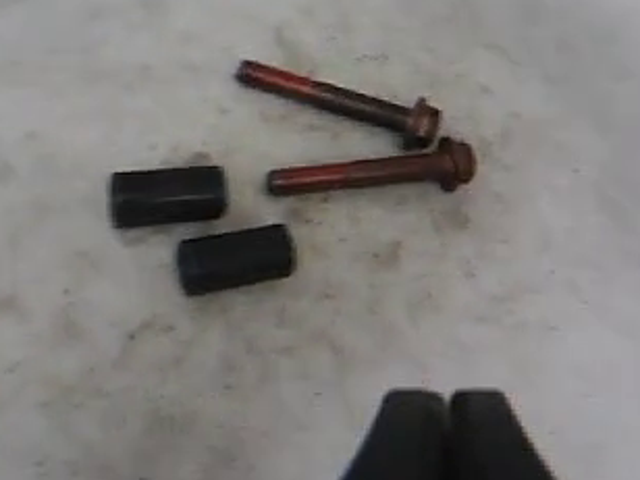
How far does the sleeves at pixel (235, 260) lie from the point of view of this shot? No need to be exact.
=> Around 32 centimeters.
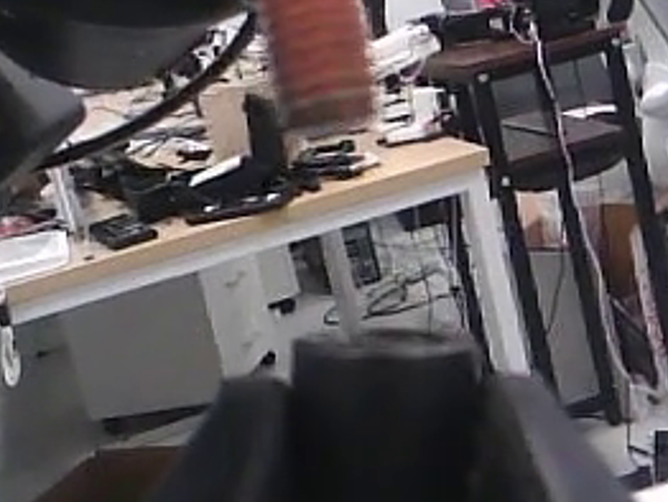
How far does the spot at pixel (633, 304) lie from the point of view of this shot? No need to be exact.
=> Around 256 centimeters.
